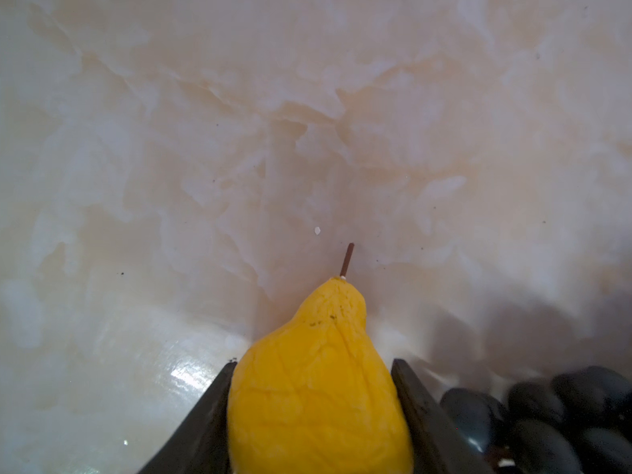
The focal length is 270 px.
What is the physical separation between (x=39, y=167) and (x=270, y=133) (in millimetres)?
85

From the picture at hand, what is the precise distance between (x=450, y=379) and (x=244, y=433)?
9.3cm

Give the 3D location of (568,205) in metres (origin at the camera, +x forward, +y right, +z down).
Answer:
(0.112, 0.104, -0.012)

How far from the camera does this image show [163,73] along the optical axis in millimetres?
94

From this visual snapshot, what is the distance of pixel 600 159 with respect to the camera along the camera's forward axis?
111 mm

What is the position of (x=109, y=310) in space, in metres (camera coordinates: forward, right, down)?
(0.104, -0.080, 0.026)

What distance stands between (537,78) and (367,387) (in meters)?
0.124

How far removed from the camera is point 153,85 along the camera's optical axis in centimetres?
9.4

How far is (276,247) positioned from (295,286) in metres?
0.017

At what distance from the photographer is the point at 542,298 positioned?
4.62 inches

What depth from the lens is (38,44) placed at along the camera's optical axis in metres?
0.089

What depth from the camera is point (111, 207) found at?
0.099m

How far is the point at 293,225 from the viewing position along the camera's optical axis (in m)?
0.105

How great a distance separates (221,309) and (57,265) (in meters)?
0.063

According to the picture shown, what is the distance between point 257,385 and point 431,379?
83mm

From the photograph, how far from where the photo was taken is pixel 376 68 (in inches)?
3.90

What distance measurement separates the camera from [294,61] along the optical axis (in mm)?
97

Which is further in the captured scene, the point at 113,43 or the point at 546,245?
the point at 546,245

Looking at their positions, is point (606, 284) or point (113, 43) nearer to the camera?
point (113, 43)

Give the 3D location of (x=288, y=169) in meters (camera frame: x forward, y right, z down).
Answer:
(0.102, -0.011, -0.024)
